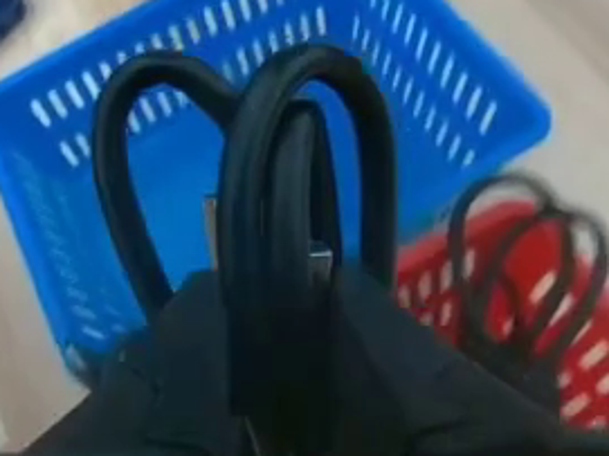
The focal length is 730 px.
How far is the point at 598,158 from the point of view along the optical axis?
0.271m

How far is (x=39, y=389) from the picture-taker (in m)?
0.250

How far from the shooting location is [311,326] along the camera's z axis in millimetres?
95

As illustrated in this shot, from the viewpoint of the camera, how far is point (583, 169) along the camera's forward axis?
27.0 cm

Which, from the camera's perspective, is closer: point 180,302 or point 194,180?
point 180,302

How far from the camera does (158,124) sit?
28.5 centimetres

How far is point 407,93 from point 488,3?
65 mm

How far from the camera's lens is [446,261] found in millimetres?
203

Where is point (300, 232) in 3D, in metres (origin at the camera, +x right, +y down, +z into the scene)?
(-0.001, 0.001, 0.102)

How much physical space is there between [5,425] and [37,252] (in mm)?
78

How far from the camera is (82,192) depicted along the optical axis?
0.277 metres

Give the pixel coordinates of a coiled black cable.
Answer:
(255,174)

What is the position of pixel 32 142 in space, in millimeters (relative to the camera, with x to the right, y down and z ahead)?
(-98, -31, 251)

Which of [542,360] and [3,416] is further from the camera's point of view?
[3,416]

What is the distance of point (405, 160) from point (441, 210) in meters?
0.056

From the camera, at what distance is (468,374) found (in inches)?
3.05

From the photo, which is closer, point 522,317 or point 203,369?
point 203,369
